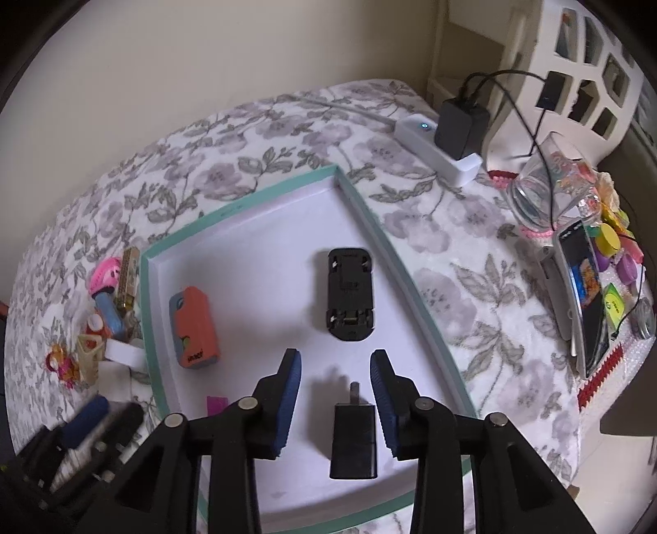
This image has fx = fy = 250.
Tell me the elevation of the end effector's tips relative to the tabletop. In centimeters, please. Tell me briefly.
The fingertips are 6.6 centimetres off the tabletop.
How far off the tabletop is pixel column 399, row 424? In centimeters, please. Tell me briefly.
Measured up from the tabletop, pixel column 399, row 424 is at 11.9 centimetres.
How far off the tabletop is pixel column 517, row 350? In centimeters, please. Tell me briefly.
Pixel column 517, row 350 is 0.0 centimetres above the tabletop.
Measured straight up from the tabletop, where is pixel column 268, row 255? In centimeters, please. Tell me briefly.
Measured up from the tabletop, pixel column 268, row 255 is at 0.0 centimetres.
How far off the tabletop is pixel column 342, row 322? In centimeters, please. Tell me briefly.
Pixel column 342, row 322 is 2.7 centimetres above the tabletop.
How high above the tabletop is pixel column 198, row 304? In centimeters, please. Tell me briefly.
Measured up from the tabletop, pixel column 198, row 304 is at 1.9 centimetres.
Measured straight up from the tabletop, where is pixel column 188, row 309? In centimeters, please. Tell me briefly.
Relative to the tabletop, the height of pixel column 188, row 309 is 2.2 centimetres.
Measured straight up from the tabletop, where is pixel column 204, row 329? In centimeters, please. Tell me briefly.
Measured up from the tabletop, pixel column 204, row 329 is at 2.0 centimetres.
